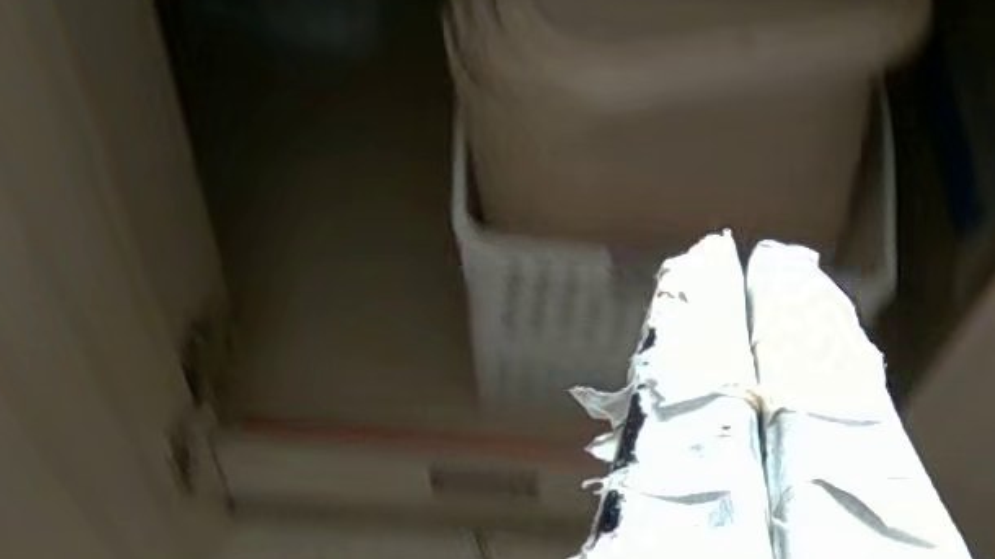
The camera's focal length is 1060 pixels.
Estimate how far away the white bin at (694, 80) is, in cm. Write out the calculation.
True span ≈ 22.5 cm
Endpoints: (448, 50), (868, 102)
Span in the image = sqrt((868 - 448)^2 + (102 - 50)^2) = 423 px
Depth = focal length * true span / span in the image = 1060 * 22.5 / 423 = 56.4 cm
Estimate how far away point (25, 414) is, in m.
0.406
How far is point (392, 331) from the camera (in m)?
0.757
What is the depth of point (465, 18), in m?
0.541
